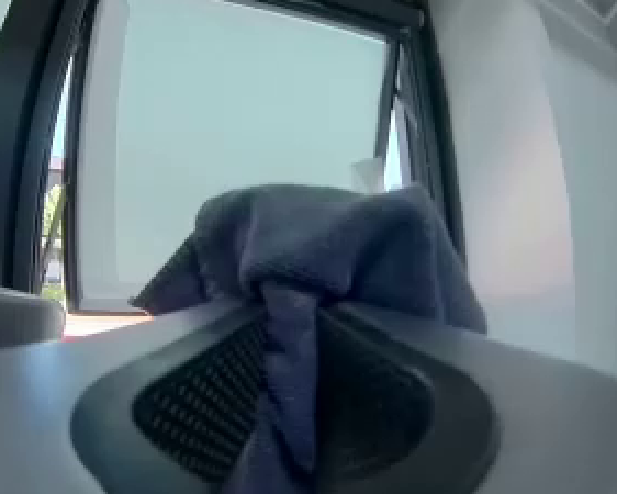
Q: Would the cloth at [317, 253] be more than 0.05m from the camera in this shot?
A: Yes
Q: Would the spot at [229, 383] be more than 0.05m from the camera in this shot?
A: Yes
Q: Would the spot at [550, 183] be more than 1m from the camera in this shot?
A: No
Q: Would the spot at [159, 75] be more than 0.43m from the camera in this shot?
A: Yes
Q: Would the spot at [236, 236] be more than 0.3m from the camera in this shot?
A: No
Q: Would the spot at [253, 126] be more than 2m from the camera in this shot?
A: No
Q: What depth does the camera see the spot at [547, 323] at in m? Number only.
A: 0.58
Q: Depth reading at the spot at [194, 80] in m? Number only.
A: 0.66
